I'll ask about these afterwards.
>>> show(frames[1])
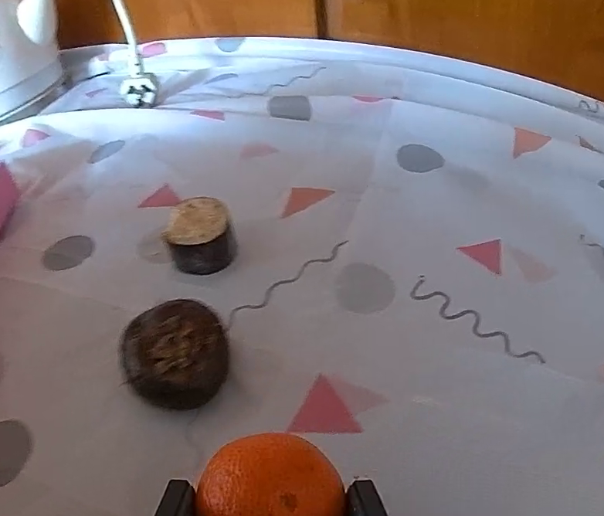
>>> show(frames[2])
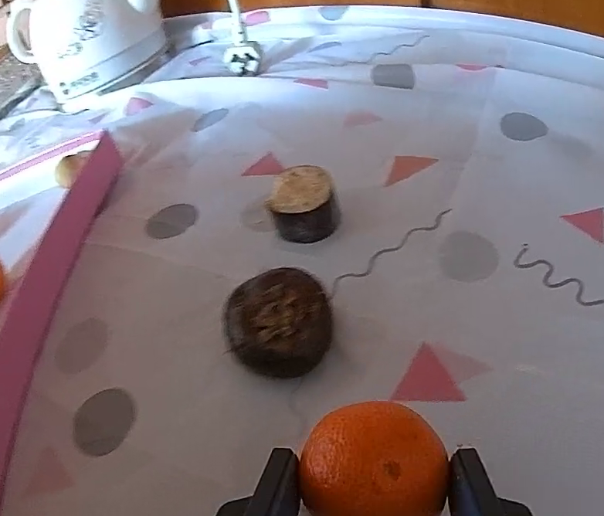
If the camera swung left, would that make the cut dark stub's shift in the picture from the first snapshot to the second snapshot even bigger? Yes.
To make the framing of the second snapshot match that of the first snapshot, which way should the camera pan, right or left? Right.
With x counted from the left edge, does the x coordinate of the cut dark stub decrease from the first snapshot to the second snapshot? No.
